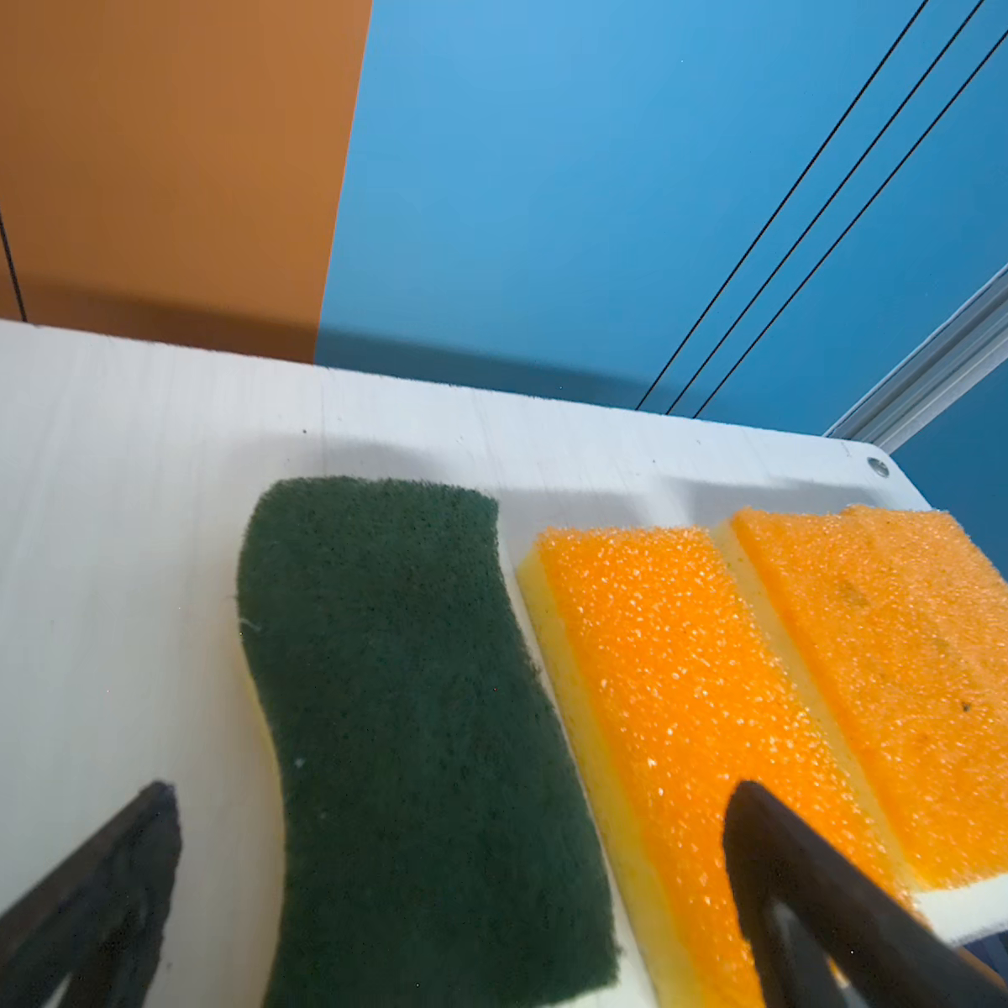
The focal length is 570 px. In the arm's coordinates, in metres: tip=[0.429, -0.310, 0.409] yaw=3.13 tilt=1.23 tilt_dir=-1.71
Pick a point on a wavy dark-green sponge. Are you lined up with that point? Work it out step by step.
Wavy dark-green sponge: at (410, 698)
Going straight down, the gripper lands at: (416, 848)
Offset right in the picture: about -0.003 m
Offset up in the picture: about 0.027 m
Picture right, in the arm's axes = (cos(yaw), sin(yaw)) = (cos(3.13), sin(3.13)) = (-1.000, 0.012)
Picture up, in the arm's axes = (-sin(yaw), cos(yaw)) = (-0.012, -1.000)
Move = offset right * picture right + offset up * picture up = -0.003 * (-1.000, 0.012) + 0.027 * (-0.012, -1.000) = (0.003, -0.027) m
Target = tip + move = (0.429, -0.310) + (0.003, -0.027) = (0.432, -0.337) m
Length of the move = sqrt(0.003^2 + (-0.027)^2) = 0.027 m
Lined up (within 0.02 m)? 0.027 >= 0.02, so no
